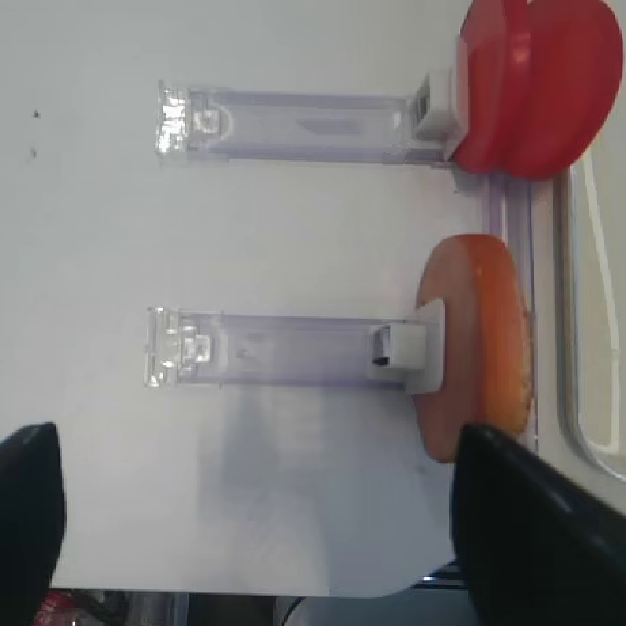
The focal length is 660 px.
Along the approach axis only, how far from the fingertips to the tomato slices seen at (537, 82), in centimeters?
I'd say 17.9cm.
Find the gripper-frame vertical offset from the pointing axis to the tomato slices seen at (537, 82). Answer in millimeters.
The gripper should go 52mm up.
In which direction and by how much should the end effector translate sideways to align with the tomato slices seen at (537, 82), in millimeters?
Approximately 115mm right.
